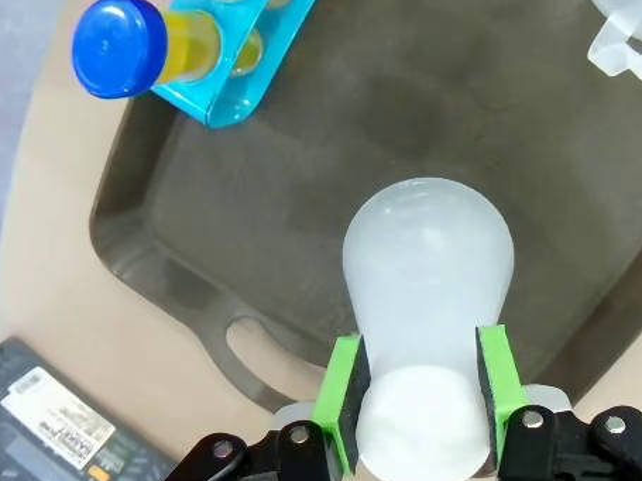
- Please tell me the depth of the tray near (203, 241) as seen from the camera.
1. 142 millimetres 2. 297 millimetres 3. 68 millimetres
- 2.
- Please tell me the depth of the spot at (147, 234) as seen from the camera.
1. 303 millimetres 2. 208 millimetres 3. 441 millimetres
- 1.
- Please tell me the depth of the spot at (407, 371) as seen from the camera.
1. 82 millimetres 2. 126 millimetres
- 2.
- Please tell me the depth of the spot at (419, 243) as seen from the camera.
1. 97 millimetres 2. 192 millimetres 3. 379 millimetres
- 2.
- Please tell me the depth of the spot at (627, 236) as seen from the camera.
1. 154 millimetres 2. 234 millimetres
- 2.
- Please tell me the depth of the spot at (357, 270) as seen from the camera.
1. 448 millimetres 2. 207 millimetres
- 2.
